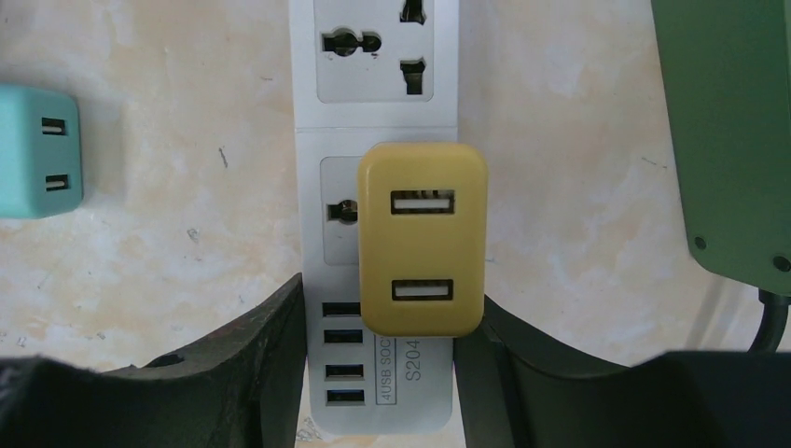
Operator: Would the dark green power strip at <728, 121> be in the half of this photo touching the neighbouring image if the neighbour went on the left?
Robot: no
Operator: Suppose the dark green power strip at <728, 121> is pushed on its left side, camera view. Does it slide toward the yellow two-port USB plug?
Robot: no
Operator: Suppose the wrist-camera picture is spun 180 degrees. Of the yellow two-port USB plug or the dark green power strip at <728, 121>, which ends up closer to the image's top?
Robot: the yellow two-port USB plug
